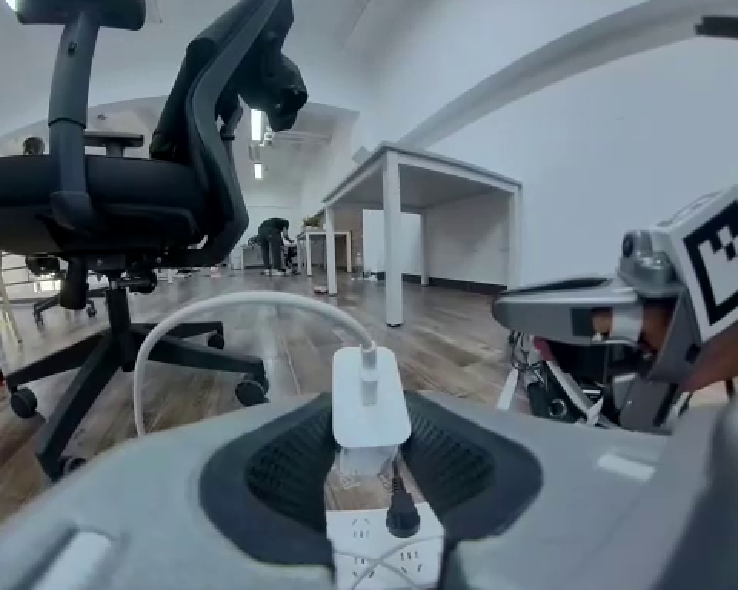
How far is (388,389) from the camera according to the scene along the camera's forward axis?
9.9 centimetres

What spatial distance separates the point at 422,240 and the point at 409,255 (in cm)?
26.9

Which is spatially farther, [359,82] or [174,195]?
[359,82]

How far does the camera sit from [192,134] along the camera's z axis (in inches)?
10.10

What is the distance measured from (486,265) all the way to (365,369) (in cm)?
171.7

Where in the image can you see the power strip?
(385,550)

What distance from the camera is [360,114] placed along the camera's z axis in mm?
2461

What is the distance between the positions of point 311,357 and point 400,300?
0.449 metres

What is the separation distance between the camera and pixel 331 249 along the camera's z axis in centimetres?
171.3

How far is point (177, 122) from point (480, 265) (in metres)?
1.773

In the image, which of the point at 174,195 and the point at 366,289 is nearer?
the point at 174,195

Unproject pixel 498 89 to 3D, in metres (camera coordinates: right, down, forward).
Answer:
(0.910, -1.420, 1.145)

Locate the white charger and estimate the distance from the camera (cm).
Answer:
[372, 394], 9.4 cm

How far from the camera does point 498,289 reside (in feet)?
4.896

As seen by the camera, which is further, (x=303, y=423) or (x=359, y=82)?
(x=359, y=82)

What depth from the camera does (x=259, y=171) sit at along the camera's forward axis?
15.809 feet

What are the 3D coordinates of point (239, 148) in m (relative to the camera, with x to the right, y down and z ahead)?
(-2.842, -3.182, 4.117)

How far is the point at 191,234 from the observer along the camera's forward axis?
33.9cm

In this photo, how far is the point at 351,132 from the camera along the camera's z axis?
105.58 inches
